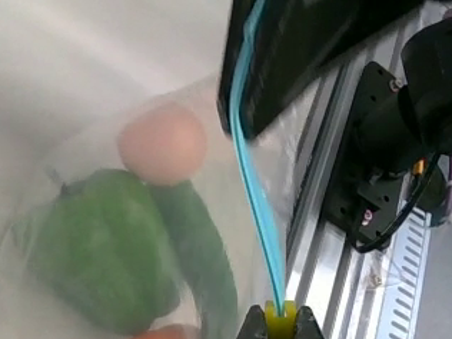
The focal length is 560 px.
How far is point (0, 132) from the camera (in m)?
0.342
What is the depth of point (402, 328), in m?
0.472
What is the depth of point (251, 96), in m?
0.150
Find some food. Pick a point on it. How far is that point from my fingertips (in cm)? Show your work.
Where the fingertips would meet: at (282, 319), depth ≈ 14.9 cm
Food: at (99, 245), depth ≈ 34.0 cm
Ahead = object depth − fingertip depth = 34.0 − 14.9 = 19.1 cm
Right of the fingertips ≈ -11.4 cm
Down from the fingertips ≈ -2.3 cm
Distance = √(ahead² + right² + down²) = √(19.1² + (-11.4)² + (-2.3)²) = 22.4 cm
